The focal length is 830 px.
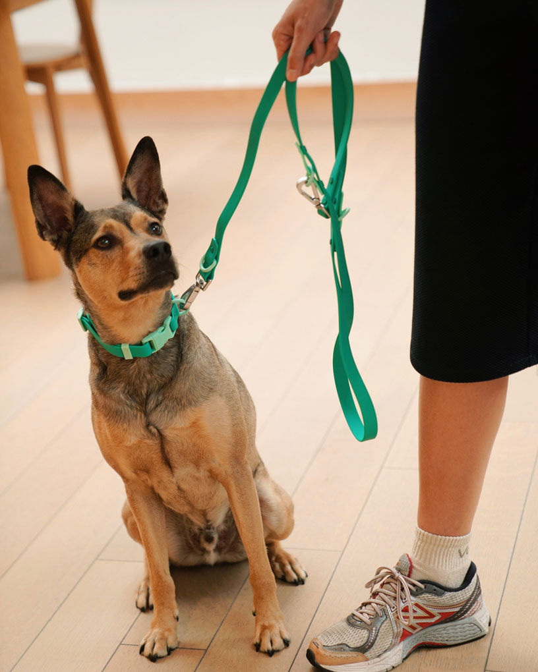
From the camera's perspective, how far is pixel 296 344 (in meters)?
3.03

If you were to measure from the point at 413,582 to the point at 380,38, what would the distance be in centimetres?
471

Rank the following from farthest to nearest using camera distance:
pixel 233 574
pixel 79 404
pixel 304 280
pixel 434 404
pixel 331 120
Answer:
pixel 331 120 → pixel 304 280 → pixel 79 404 → pixel 233 574 → pixel 434 404

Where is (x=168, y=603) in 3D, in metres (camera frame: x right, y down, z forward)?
(-0.21, 0.57, 1.77)

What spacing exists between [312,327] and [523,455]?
109 centimetres

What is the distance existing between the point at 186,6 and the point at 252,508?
5013 mm

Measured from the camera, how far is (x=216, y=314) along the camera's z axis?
331 cm

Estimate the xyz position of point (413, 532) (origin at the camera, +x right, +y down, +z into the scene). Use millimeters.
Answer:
(345, 472, 2000)

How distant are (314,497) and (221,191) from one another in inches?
112

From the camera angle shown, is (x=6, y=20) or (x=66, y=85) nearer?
(x=6, y=20)

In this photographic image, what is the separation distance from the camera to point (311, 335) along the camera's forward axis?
3.08m

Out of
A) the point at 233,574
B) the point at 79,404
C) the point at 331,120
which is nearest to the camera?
the point at 233,574

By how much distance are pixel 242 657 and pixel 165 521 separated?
0.33 meters

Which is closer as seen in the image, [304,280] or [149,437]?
[149,437]

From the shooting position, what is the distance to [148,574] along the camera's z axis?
1.90m

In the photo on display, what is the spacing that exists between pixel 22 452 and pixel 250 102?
3971mm

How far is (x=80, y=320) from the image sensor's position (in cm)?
170

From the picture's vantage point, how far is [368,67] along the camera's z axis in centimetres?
570

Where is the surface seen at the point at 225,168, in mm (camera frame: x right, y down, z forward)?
(-266, -1014, 5062)

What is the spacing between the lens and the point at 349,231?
13.1 ft

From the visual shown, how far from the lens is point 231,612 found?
1.83 meters

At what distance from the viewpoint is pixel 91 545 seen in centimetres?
212
